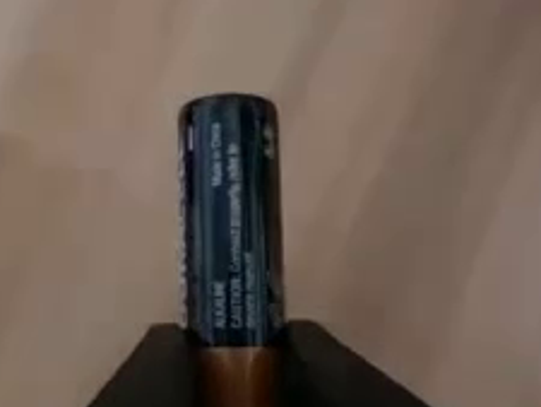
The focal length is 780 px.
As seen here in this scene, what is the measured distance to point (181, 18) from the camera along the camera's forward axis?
18.4cm

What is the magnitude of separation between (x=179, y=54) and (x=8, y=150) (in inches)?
1.85

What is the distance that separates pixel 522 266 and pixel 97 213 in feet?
0.303

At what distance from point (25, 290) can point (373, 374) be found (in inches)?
4.31

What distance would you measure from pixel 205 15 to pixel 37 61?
0.139ft

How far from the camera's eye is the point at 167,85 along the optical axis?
18.1 centimetres

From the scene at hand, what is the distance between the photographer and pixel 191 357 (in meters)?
0.094

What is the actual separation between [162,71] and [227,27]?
0.059ft

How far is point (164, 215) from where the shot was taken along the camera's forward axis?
0.578ft

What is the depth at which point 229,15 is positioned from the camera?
7.21 inches

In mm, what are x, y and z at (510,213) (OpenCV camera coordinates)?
(49, 2, 170)

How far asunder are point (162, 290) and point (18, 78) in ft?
0.209

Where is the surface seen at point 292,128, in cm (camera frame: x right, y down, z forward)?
(0.4, -1.7, 17.7)

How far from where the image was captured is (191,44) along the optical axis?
0.183 metres

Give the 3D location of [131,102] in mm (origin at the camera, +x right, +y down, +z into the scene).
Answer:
(-33, -24, 181)

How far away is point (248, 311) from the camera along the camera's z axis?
0.320ft

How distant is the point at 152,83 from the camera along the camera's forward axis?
0.182 m

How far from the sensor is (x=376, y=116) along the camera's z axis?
0.176 meters
